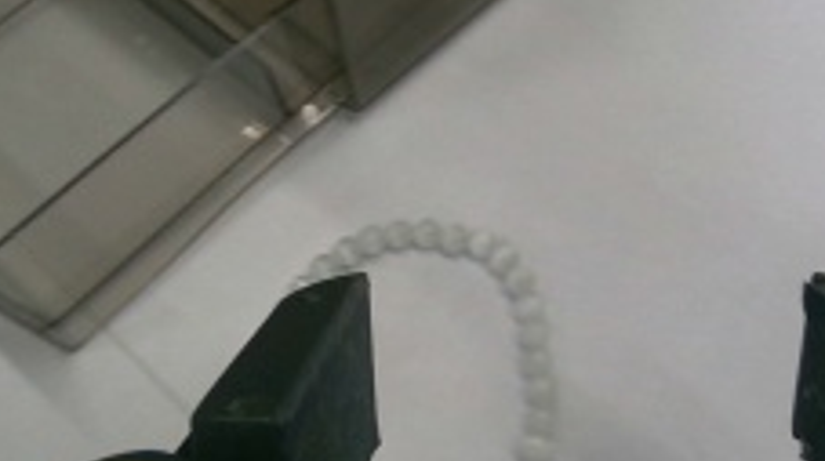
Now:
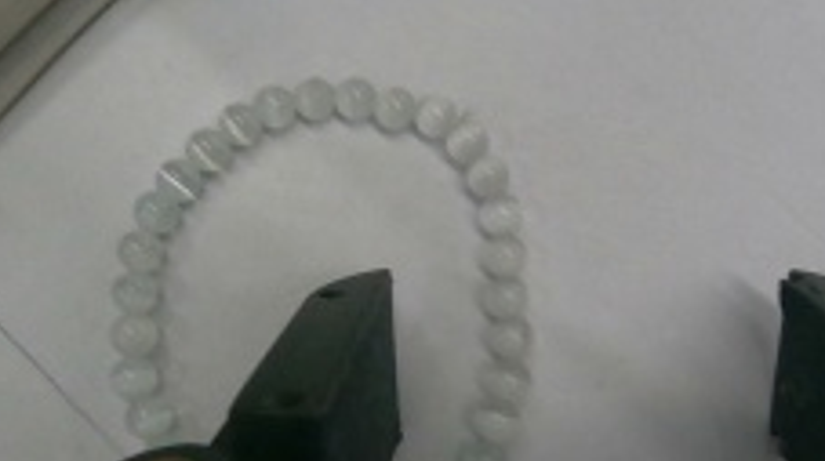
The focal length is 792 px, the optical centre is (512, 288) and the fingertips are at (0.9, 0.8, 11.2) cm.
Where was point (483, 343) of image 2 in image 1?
[521, 395]
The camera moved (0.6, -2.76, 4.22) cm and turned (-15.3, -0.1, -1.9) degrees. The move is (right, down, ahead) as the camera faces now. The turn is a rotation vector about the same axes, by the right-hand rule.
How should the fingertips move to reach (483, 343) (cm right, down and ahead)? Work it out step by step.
Same point in image 1: (521, 395)
Lens distortion: small
With the camera's turn undone = (521, 395) rotated by (15.3, 0.1, 1.9) degrees = (522, 183)
Disparity in y = 183 - 343 = -160 px
Pixels from centre = 183 - 288 = -105 px
Depth = (focal length * move down - pixels from centre * move ahead) / disparity = (792 * (-2.76) - (-105) * 4.22) / (-160) = (-2185.92 - (-443.1)) / (-160) = -1742.82 / (-160) = 10.9 cm
Right of the camera = (x - centre x) * depth / focal length = (483 - 512) * 10.9 / 792 = -0.4 cm
Down from the camera = (y - centre y) * depth / focal length = (343 - 288) * 10.9 / 792 = 0.8 cm
Offset = (right, down, depth) - fingertips = (-0.4, 0.8, 10.9) - (0.9, 0.8, 11.2) = (-1.3, 0.0, -0.3) cm
Between the fingers? yes
